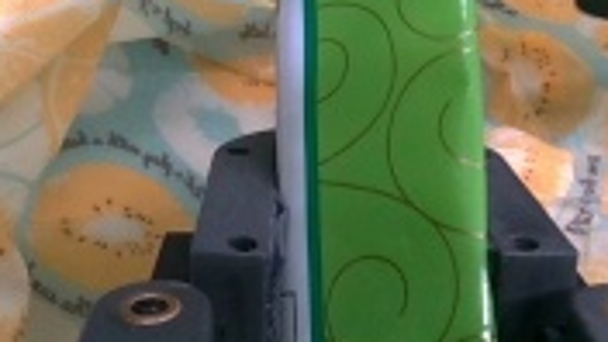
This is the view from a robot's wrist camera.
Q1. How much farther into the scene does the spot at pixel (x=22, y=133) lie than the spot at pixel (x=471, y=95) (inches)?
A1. 2.5 inches

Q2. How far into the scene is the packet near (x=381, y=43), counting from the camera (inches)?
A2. 3.3 inches

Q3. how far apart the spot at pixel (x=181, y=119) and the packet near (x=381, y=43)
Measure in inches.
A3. 7.0 inches

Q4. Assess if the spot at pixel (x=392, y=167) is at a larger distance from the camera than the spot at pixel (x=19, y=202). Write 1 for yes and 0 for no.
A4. 0

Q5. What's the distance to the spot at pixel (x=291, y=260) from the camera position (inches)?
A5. 3.3 inches

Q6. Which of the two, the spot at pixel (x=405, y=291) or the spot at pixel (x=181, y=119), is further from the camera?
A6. the spot at pixel (x=181, y=119)

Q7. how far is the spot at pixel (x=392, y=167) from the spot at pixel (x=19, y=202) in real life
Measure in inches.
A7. 3.8 inches

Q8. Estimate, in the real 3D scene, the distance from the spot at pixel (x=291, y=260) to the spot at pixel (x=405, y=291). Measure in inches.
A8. 0.5 inches

